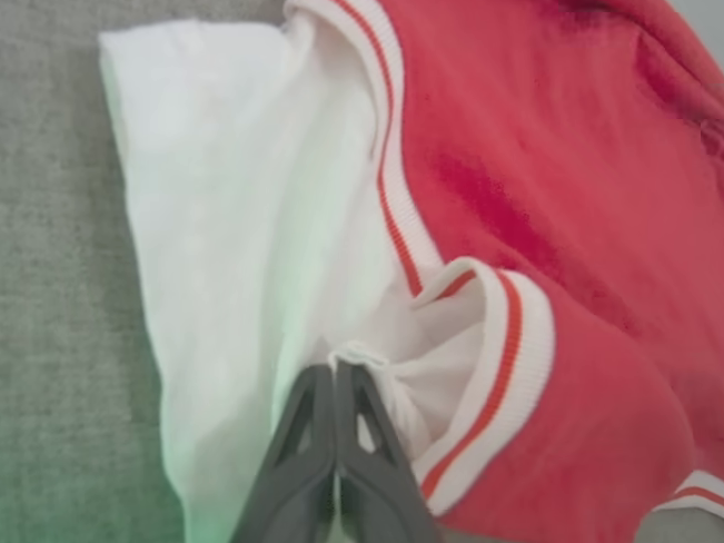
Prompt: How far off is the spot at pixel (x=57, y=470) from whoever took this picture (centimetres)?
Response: 8.5

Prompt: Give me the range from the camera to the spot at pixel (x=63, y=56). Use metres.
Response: 0.105

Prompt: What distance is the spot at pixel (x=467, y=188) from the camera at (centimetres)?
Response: 16.1

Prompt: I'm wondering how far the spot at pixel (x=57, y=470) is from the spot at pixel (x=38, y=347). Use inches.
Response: 0.8

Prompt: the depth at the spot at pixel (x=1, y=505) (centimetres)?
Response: 7.9

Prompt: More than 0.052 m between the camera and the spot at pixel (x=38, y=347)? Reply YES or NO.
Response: YES.

